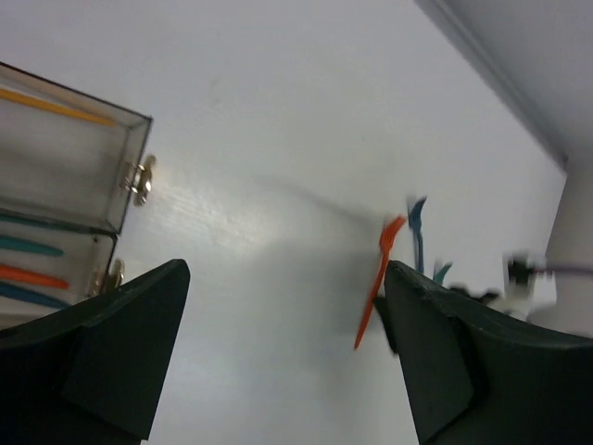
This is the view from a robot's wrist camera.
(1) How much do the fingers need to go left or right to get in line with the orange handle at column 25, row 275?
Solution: Roughly 7.1 inches to the left for the orange handle at column 25, row 275.
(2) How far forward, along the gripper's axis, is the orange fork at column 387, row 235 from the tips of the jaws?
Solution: 7.7 inches along the approach axis.
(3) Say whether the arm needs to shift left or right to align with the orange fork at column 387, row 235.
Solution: I'd say right.
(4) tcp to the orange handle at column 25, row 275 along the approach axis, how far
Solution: 1.8 inches more.
